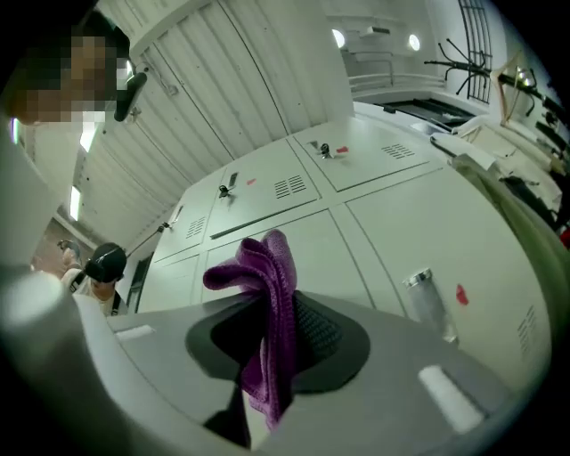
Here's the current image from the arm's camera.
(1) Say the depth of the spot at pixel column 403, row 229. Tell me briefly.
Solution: Close to 15.6 cm.
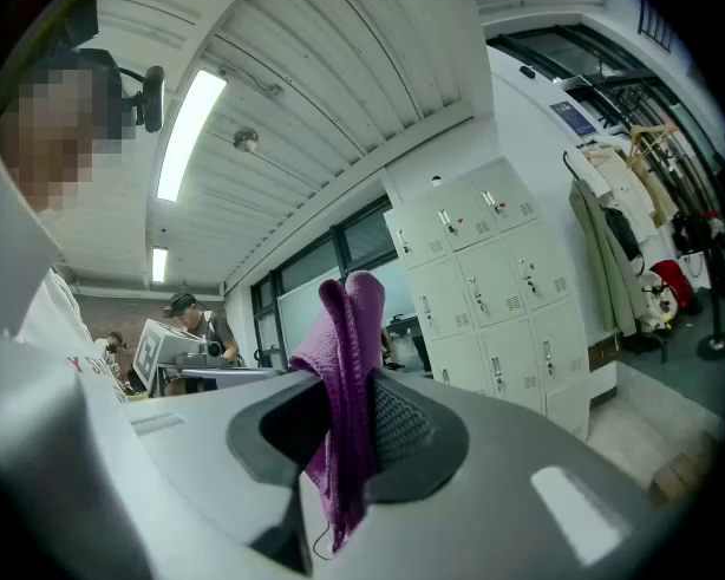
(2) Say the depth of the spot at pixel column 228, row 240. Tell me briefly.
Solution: Close to 242.5 cm.
